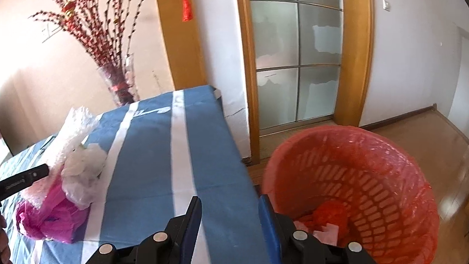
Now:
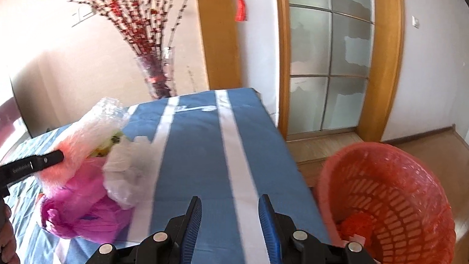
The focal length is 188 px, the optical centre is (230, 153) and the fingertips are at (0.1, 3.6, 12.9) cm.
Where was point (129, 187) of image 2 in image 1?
[83, 189]
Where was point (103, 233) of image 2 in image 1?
[63, 232]
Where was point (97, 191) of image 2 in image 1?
[58, 194]
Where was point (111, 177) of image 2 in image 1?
[68, 181]
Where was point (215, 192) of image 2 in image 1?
[159, 190]
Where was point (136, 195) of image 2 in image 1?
[89, 196]
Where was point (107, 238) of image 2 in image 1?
[66, 236]
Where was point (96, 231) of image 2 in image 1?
[58, 230]
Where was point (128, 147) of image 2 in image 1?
[82, 153]
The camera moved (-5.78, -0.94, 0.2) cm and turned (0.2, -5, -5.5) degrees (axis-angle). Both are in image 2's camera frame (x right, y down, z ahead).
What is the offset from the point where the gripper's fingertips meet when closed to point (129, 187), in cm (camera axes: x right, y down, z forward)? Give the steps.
In image 1: (83, 189)
Lens distortion: too large to triangulate
Depth ~ 19.2 cm
Right of the camera ~ -11.7 cm
Down from the camera ~ 3.9 cm
Offset = (right, down, depth) - fingertips = (-11.7, 3.9, 19.2) - (0.1, 3.6, 12.9) = (-11.8, 0.3, 6.3) cm
Between the fingers? no
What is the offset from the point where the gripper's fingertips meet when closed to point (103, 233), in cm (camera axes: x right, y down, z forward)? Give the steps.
In image 1: (63, 232)
Lens distortion: too large to triangulate
Depth ~ 16.4 cm
Right of the camera ~ -14.6 cm
Down from the camera ~ 9.1 cm
Offset = (right, down, depth) - fingertips = (-14.6, 9.1, 16.4) - (0.1, 3.6, 12.9) = (-14.7, 5.5, 3.5) cm
Between the fingers? no
